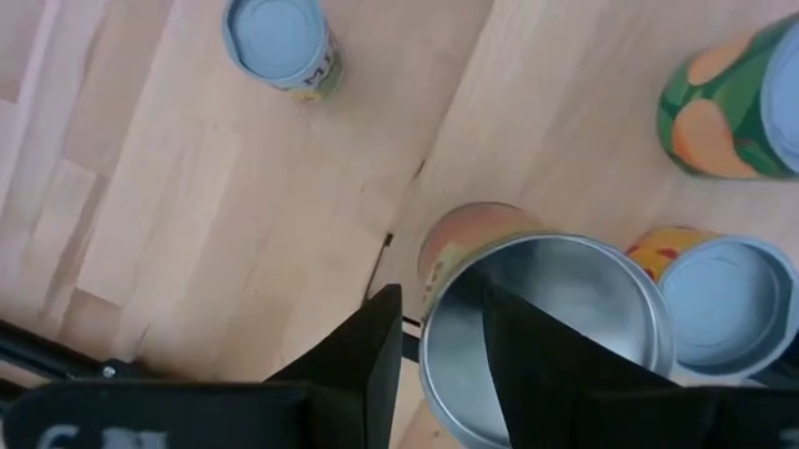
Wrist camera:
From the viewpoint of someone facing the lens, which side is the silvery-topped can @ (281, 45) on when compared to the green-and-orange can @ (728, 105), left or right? right
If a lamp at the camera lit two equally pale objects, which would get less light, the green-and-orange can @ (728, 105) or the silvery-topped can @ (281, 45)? the silvery-topped can
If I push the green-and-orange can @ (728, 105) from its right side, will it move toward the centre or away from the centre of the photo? toward the centre
